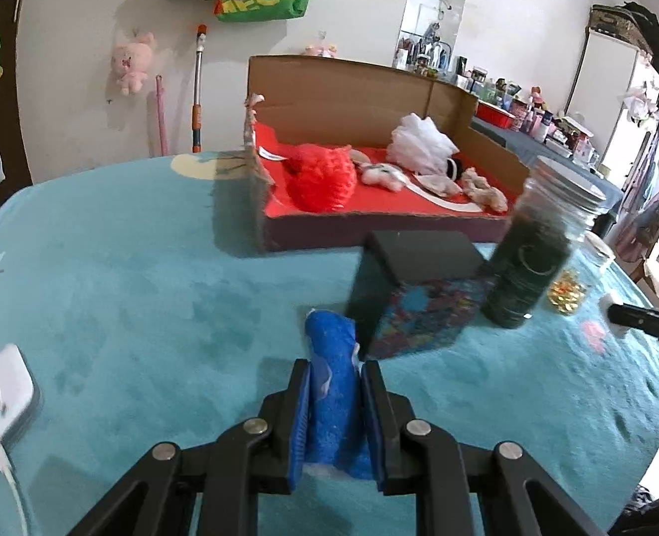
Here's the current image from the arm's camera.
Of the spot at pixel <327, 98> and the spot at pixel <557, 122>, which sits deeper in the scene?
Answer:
spot at pixel <557, 122>
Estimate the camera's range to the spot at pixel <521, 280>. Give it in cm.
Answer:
18.6
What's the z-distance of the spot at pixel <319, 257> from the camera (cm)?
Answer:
24.1
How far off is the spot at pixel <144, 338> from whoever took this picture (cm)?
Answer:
16.1
